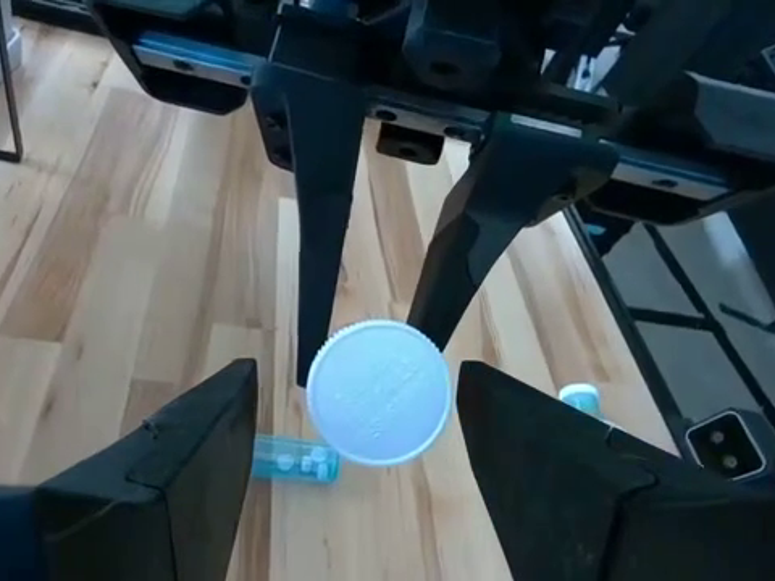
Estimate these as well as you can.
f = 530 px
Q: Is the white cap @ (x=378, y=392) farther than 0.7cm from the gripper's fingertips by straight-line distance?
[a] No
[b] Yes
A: [b]
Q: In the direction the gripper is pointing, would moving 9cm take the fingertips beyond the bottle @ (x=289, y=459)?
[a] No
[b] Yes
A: [a]
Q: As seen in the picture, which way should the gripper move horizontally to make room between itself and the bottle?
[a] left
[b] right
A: [b]
